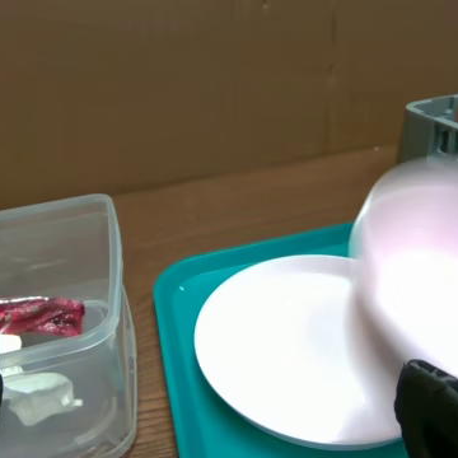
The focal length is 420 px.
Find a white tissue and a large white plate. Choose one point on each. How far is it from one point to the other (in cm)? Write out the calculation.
White tissue: pixel (40, 396), depth ≈ 21.6 cm
Large white plate: pixel (294, 368), depth ≈ 29.7 cm
Difference in the image plane ≈ 15.2 cm
Depth difference = 29.7 - 21.6 = 8.1 cm
Total distance = sqrt(difference in the image plane^2 + depth difference^2) = sqrt(15.2^2 + 8.1^2) = 17.2 cm
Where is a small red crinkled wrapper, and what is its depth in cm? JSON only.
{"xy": [37, 313], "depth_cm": 32.9}
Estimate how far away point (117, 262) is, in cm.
25.8
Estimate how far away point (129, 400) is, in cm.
27.5
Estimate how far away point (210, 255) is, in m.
0.407
